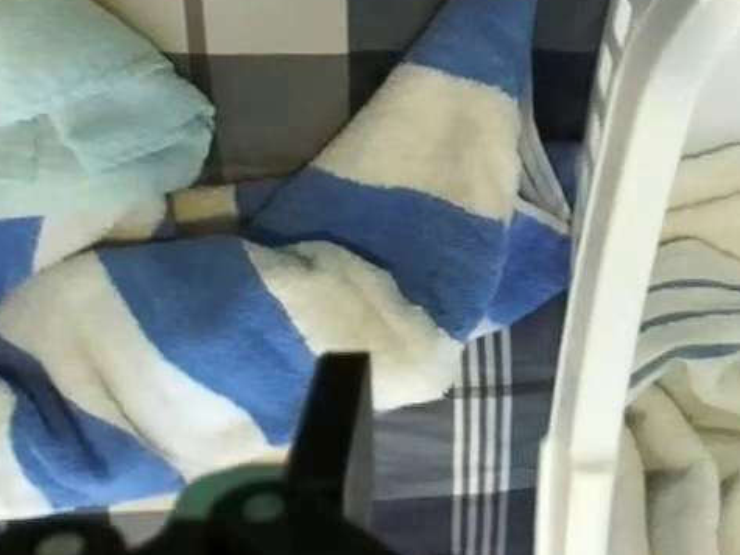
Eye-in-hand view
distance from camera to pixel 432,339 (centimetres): 60.2
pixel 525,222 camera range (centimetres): 65.8
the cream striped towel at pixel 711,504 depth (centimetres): 61.5
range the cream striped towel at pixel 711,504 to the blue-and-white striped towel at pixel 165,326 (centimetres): 30.9
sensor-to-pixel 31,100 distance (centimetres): 56.9
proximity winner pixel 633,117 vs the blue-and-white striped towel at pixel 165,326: pixel 633,117
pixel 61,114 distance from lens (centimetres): 57.9
